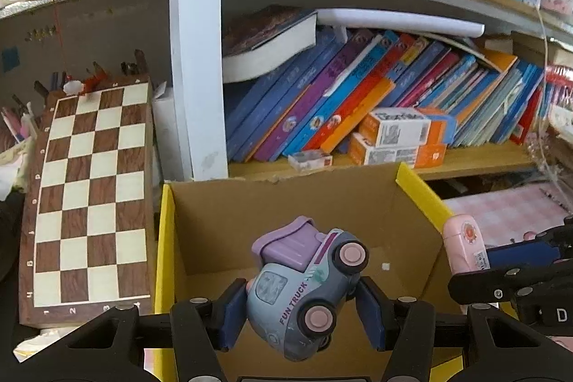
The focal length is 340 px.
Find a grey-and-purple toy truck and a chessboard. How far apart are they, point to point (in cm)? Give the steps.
Grey-and-purple toy truck: at (304, 285), depth ≈ 12.5 cm
Chessboard: at (86, 198), depth ≈ 28.6 cm
Gap in the image plane ≈ 22.0 cm
Depth gap = 28.6 − 12.5 = 16.1 cm
Total distance = √(gap in the image plane² + depth gap²) = √(22.0² + 16.1²) = 27.3 cm
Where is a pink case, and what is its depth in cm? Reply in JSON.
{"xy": [463, 248], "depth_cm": 18.1}
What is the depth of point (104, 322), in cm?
8.0
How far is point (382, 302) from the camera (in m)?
0.11
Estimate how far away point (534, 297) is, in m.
0.10
